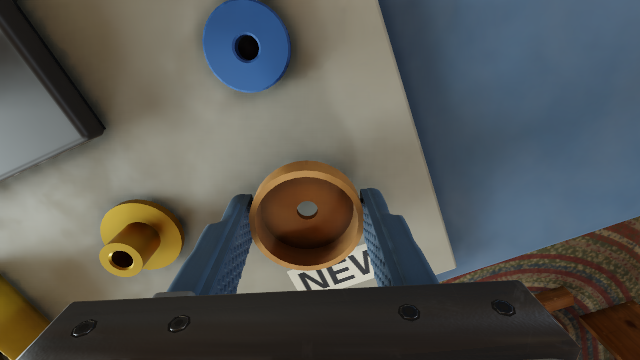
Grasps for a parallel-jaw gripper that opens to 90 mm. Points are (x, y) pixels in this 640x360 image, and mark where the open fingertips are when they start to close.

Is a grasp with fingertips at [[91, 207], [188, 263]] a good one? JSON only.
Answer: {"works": true}

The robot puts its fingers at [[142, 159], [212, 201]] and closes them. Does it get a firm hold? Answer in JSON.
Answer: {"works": false, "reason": "misses"}

